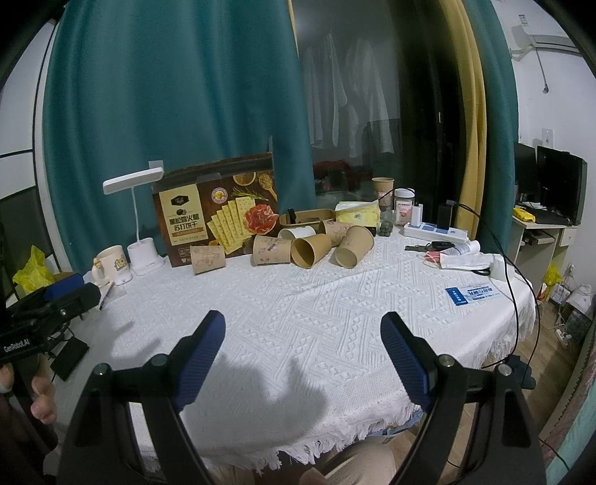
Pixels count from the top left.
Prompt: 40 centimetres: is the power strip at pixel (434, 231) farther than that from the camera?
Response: Yes

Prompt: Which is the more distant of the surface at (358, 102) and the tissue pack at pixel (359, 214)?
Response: The surface at (358, 102)

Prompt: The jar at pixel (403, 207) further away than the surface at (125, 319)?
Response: Yes

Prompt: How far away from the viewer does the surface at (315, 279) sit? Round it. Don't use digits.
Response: Forty-eight centimetres

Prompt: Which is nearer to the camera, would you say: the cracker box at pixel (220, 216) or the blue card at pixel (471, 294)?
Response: The blue card

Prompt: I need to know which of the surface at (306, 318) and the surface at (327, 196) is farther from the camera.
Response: The surface at (327, 196)

